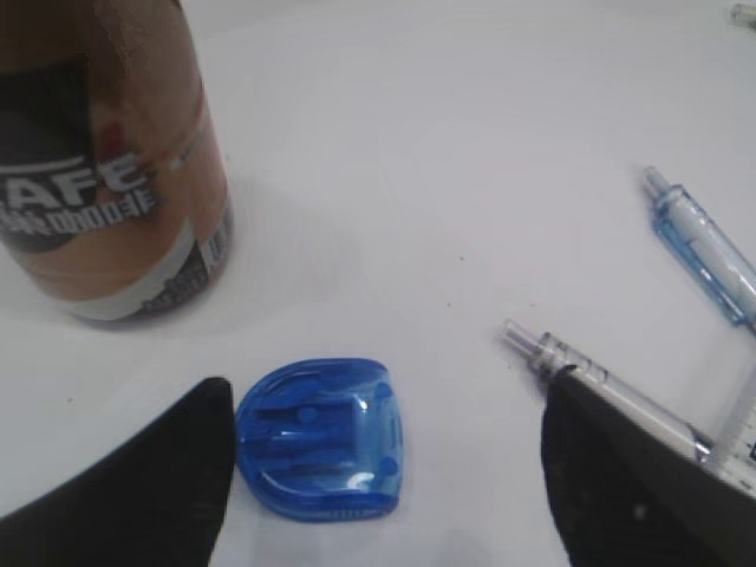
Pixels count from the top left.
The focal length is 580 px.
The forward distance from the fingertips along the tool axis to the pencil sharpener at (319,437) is 13 mm.
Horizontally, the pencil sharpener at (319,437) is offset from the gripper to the left.
